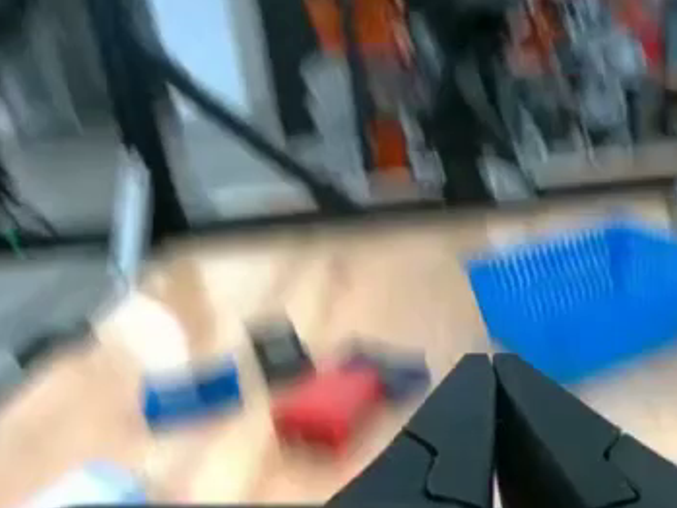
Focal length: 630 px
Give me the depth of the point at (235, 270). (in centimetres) The depth is 66.4 centimetres.
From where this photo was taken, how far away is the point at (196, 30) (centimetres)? Approximately 439.2 centimetres.
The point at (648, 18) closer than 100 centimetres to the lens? nope
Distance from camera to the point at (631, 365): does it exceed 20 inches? nope
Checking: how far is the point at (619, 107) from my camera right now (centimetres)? That's 204.3 centimetres.
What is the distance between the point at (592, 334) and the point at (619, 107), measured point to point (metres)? Around 1.943 metres, point to point.
